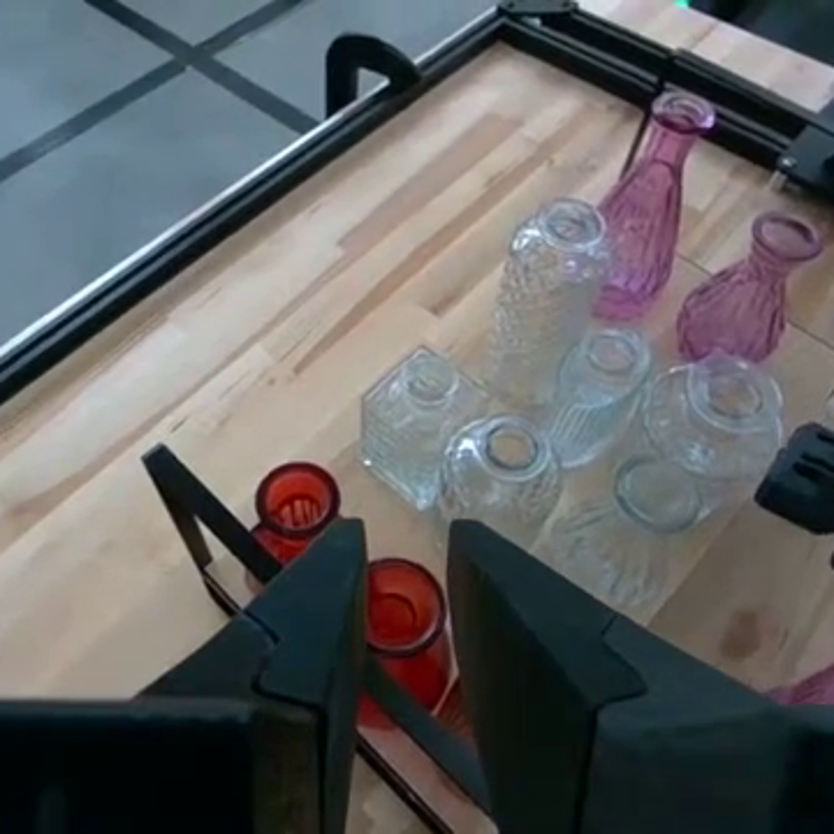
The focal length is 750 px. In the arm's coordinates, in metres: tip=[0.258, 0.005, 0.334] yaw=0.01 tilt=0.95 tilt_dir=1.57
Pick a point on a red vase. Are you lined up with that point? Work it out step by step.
Red vase: at (406, 638)
Spot straight below the gripper: (359, 827)
Error right in the image ~ 0.016 m
Error up in the image ~ 0.055 m
Image right, in the arm's axes = (cos(yaw), sin(yaw)) = (cos(0.01), sin(0.01)) = (1.000, 0.010)
Image up, in the arm's axes = (-sin(yaw), cos(yaw)) = (-0.010, 1.000)
Move = error right * image right + error up * image up = 0.016 * (1.000, 0.010) + 0.055 * (-0.010, 1.000) = (0.015, 0.055) m
Target = tip + move = (0.258, 0.005) + (0.015, 0.055) = (0.273, 0.060) m
Length of the move = sqrt(0.015**2 + 0.055**2) = 0.057 m
Lined up (within 0.02 m)? 0.057 >= 0.02, so no
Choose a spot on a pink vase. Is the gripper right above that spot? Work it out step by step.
Pink vase: at (645, 200)
Spot straight below the gripper: (359, 827)
Error right in the image ~ 0.171 m
Error up in the image ~ 0.317 m
Image right, in the arm's axes = (cos(yaw), sin(yaw)) = (cos(0.01), sin(0.01)) = (1.000, 0.010)
Image up, in the arm's axes = (-sin(yaw), cos(yaw)) = (-0.010, 1.000)
Move = error right * image right + error up * image up = 0.171 * (1.000, 0.010) + 0.317 * (-0.010, 1.000) = (0.168, 0.319) m
Target = tip + move = (0.258, 0.005) + (0.168, 0.319) = (0.426, 0.324) m
Length of the move = sqrt(0.168**2 + 0.319**2) = 0.361 m
Lined up (within 0.02 m)? 0.361 >= 0.02, so no
